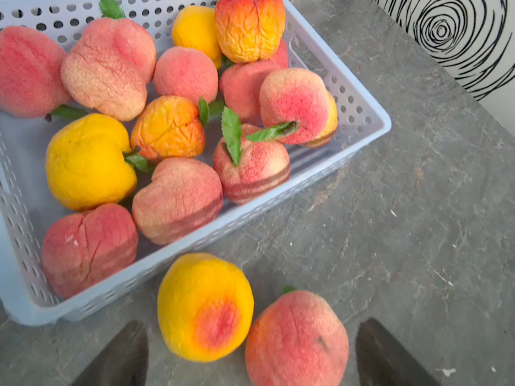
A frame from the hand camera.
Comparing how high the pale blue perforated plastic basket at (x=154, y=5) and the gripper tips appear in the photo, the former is higher.
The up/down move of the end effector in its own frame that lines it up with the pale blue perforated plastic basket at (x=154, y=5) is 7.5 centimetres up.
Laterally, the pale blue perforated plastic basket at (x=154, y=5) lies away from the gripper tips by 10.8 centimetres left.
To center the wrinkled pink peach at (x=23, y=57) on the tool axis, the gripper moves 18.7 centimetres left and 4.3 centimetres up.
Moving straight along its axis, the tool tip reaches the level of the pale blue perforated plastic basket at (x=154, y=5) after 31.7 centimetres.
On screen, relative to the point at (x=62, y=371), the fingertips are higher.
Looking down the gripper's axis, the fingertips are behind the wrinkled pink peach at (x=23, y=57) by 19.8 centimetres.
